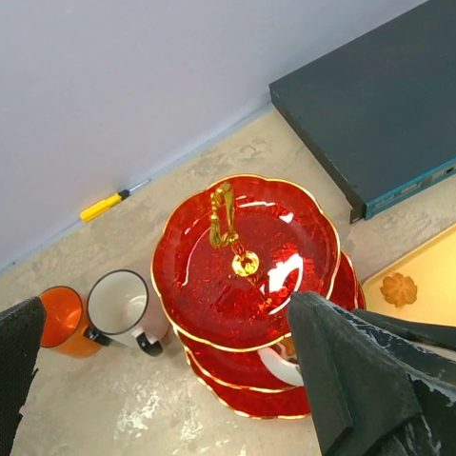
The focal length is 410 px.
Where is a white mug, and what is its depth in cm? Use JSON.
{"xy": [136, 327], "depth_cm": 51.0}
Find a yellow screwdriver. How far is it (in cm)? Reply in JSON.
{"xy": [100, 208], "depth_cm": 73.6}
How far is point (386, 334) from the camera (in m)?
0.099
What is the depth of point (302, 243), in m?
0.343
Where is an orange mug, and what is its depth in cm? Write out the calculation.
Pixel: (71, 337)
Endpoints: (41, 293), (85, 356)
Size in the image = sqrt((85 - 41)^2 + (356 - 293)^2) = 77 px
Physical size: about 11.1 cm
Depth = focal length * physical size / size in the image = 410 * 11.1 / 77 = 59.1 cm
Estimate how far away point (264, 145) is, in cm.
70.0
